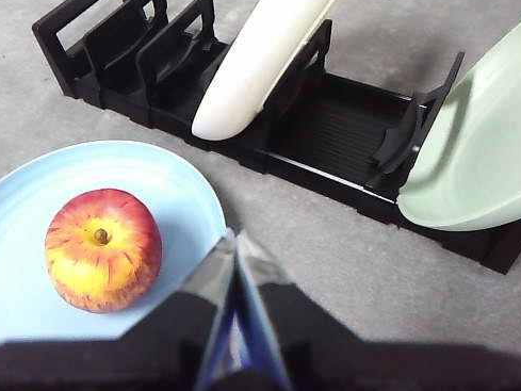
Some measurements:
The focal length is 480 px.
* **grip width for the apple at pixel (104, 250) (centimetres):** 7
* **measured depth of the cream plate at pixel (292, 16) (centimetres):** 25
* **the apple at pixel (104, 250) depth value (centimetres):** 27
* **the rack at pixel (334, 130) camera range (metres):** 0.40
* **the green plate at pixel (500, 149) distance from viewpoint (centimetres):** 31
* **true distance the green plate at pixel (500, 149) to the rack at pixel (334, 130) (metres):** 0.13
